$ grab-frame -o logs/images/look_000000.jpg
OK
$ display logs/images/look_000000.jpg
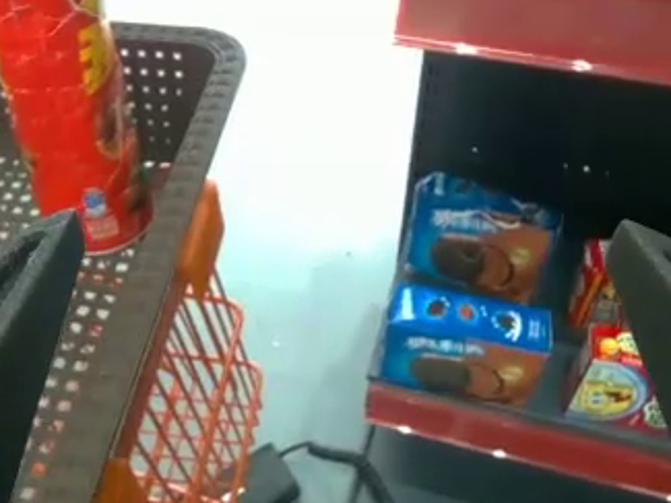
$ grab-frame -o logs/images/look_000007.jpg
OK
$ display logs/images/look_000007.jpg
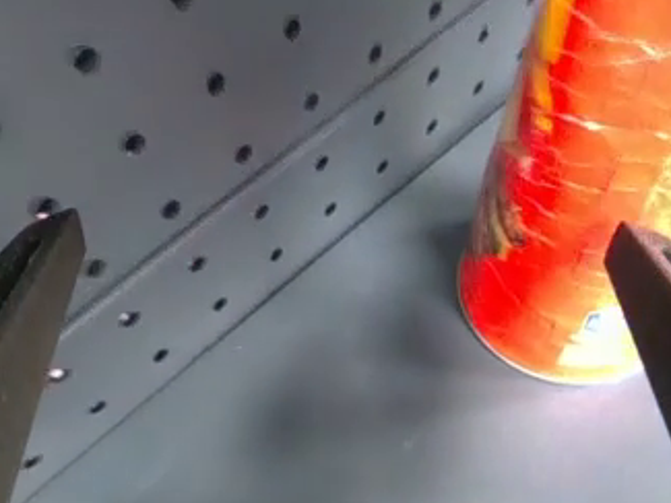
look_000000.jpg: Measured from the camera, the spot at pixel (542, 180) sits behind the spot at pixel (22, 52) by 44 centimetres.
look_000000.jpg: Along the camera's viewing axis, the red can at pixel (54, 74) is 26 centimetres out.
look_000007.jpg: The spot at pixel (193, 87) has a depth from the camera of 16 centimetres.
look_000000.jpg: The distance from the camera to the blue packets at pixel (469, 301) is 57 centimetres.
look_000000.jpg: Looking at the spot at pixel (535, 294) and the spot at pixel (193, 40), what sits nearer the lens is the spot at pixel (193, 40).
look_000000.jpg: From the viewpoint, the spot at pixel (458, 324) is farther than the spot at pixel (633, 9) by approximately 24 centimetres.
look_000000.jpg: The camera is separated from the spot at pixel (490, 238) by 65 centimetres.
